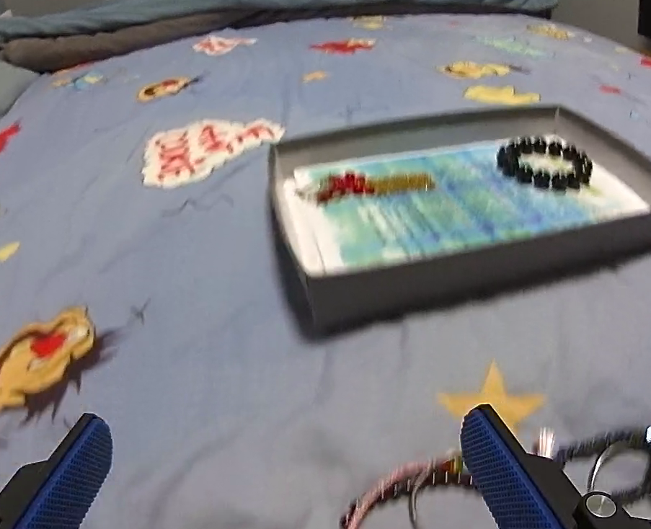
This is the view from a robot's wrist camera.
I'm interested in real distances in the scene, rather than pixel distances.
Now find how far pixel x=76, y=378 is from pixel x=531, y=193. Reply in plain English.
Looks like 34.0 cm.

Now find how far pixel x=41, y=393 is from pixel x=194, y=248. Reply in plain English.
Looks like 14.7 cm.

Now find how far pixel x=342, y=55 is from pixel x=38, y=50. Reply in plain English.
Looks like 86.9 cm.

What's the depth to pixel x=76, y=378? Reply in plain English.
20.2 cm from the camera.

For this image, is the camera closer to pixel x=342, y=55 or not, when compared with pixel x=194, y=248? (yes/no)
No

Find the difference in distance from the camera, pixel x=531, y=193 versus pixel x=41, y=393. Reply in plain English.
My estimate is 12.9 cm.

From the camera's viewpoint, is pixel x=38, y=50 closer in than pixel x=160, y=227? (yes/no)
No

